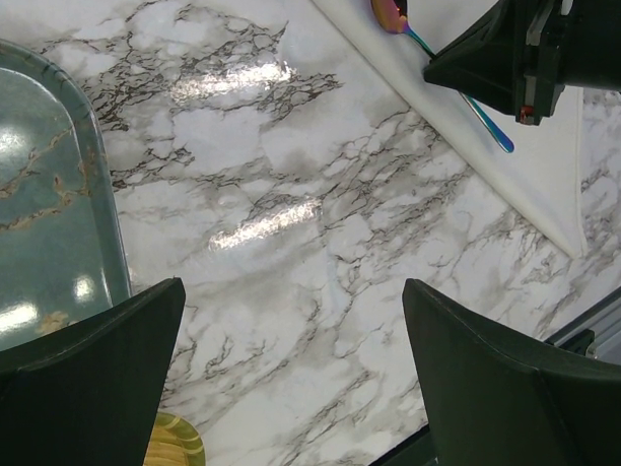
What's the camera's distance to pixel 300,347? -> 33.4 cm
Which object has the greater depth, pixel 428,404 or pixel 288,143? -> Pixel 288,143
How far is pixel 515,324 from where the picture was taken? -> 49.7 cm
How far are pixel 300,347 and pixel 288,143 from each other? -> 16.8 cm
Which one is deeper in the image, pixel 501,62 or pixel 100,407? -> Pixel 501,62
Depth estimate for pixel 129,394, please. -> 10.4 cm
What distance separates pixel 428,404 from pixel 129,394? -> 8.7 cm
What is the true 3D distance from pixel 501,62 to pixel 515,324? -> 35.1 cm
